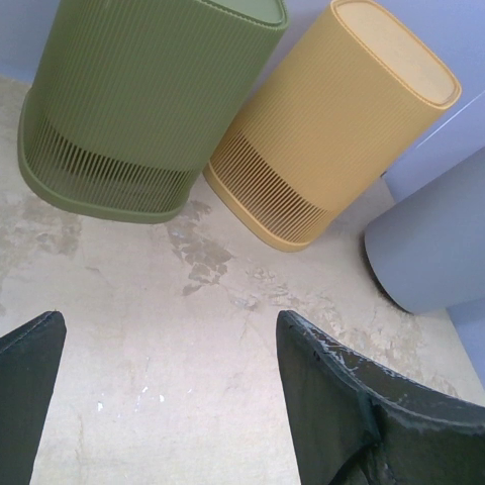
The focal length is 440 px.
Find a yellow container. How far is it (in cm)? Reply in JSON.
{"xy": [359, 90], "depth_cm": 52.0}
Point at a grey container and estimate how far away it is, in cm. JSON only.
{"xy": [478, 239], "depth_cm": 59.9}
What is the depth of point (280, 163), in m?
0.620
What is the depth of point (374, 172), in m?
0.597
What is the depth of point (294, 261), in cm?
71.3
